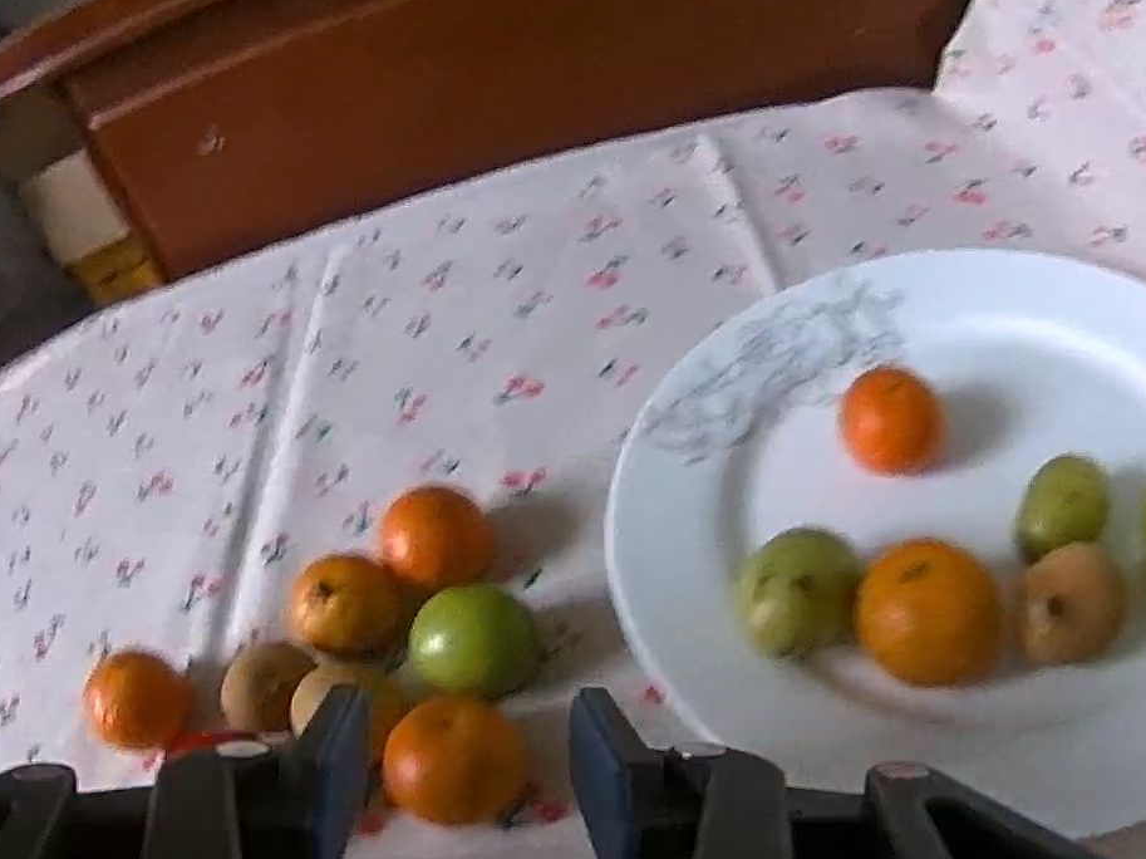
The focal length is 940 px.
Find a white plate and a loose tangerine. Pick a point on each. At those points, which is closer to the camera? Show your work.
White plate: at (1101, 347), depth ≈ 23.8 cm
Loose tangerine: at (456, 757), depth ≈ 21.0 cm
Depths: 21.0 < 23.8
Closer: loose tangerine
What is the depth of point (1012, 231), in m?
0.30
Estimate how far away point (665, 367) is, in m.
0.32
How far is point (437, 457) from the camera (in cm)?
32.2
